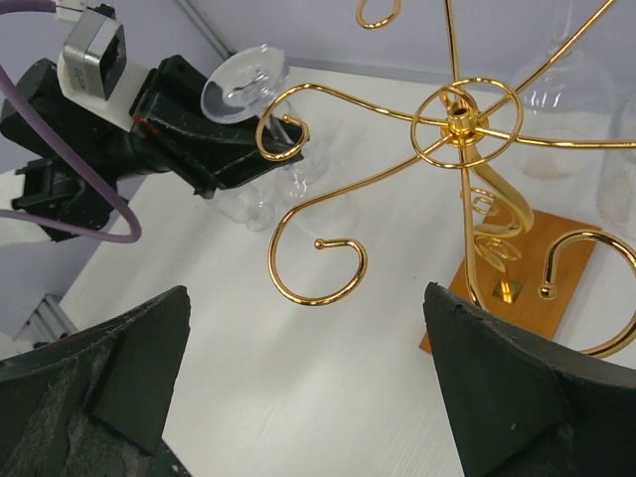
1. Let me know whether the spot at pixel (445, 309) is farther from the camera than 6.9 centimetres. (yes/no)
yes
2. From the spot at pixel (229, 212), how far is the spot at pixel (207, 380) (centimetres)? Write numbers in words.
twenty-six centimetres
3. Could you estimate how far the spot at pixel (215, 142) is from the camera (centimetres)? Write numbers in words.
thirty-one centimetres
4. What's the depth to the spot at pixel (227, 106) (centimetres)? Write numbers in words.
thirty centimetres
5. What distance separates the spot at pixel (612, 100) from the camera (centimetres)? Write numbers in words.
fifty centimetres
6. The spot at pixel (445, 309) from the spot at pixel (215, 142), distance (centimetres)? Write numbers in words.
twenty-four centimetres
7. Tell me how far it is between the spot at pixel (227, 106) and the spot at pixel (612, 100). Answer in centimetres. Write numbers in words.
fifty centimetres
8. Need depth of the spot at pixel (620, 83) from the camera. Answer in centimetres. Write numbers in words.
fifty centimetres
